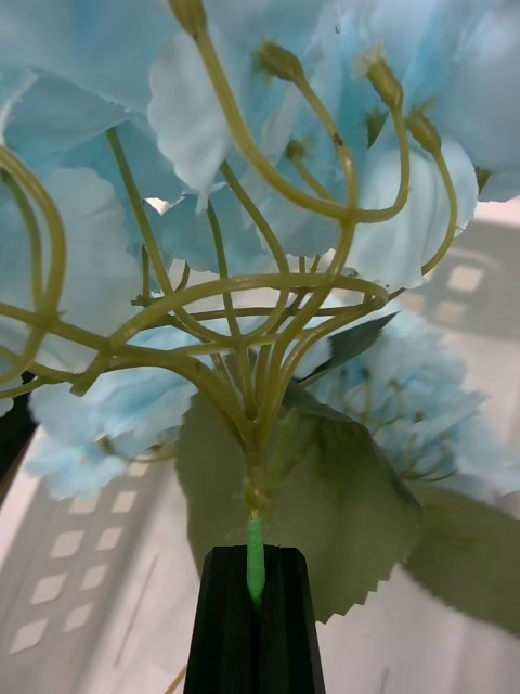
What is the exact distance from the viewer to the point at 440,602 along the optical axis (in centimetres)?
24.9

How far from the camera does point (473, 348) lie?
28.1 centimetres

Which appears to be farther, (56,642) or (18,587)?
(56,642)

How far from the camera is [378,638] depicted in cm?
25.1

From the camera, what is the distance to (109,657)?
28.3 centimetres

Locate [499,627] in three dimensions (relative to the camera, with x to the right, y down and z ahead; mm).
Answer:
(135, 156, 234)

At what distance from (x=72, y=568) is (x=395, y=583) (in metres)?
0.199

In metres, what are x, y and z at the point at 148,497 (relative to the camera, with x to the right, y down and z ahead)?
(-0.080, 0.110, 0.311)

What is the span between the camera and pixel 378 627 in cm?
25.3

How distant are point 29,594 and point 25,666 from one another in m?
0.046

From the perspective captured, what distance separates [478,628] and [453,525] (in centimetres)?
6.3

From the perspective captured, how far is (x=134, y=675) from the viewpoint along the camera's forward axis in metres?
0.276

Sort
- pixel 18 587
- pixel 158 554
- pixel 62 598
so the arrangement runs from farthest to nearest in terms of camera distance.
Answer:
pixel 158 554
pixel 62 598
pixel 18 587

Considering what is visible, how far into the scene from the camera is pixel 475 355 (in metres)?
0.280

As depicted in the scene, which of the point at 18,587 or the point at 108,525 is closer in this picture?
the point at 18,587

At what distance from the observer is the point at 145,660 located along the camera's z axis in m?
0.277

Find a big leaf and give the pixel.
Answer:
[324,510]

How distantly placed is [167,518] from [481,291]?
26.6 centimetres
